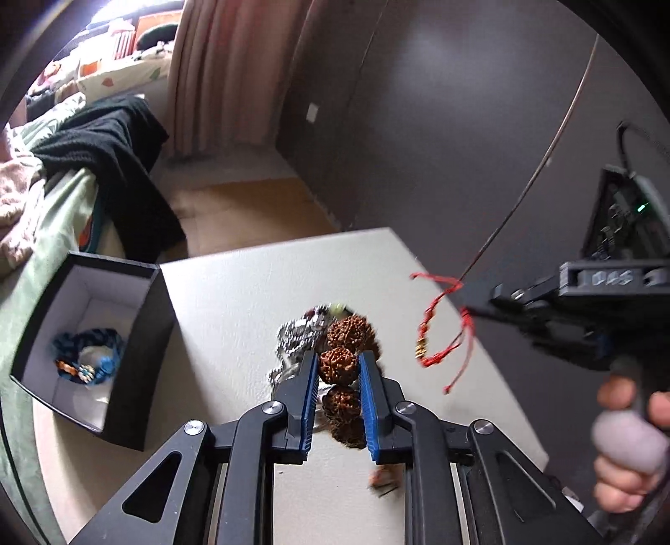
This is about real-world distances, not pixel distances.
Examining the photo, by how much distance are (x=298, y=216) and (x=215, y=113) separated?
0.82 metres

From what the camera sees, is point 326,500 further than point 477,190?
No

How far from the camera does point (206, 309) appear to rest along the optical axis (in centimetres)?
19.8

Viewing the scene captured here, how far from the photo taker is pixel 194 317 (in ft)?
0.62

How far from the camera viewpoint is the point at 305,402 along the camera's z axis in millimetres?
85

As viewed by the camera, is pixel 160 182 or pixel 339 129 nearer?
pixel 339 129

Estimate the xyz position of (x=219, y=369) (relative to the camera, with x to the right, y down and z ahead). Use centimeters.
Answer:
(-8.7, 5.8, 17.1)

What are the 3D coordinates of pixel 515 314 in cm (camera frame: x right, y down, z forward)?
(10.7, 1.4, 12.7)

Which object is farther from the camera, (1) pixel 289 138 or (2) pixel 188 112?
(1) pixel 289 138

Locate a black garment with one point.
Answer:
(109,155)

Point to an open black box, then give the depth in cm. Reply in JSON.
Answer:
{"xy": [143, 348], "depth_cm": 12.5}

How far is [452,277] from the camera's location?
2.127 ft

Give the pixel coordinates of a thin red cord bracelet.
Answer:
[440, 336]

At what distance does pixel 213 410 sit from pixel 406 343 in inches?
6.79

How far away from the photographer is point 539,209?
0.40 metres

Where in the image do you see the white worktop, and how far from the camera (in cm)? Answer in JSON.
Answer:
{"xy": [235, 302], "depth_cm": 21.0}

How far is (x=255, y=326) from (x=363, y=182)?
31.65 inches

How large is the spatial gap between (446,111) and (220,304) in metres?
0.69

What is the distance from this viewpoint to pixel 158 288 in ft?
0.47

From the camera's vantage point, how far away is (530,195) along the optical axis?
408 millimetres

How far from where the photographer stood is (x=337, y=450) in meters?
0.16

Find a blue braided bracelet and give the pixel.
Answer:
(88, 356)
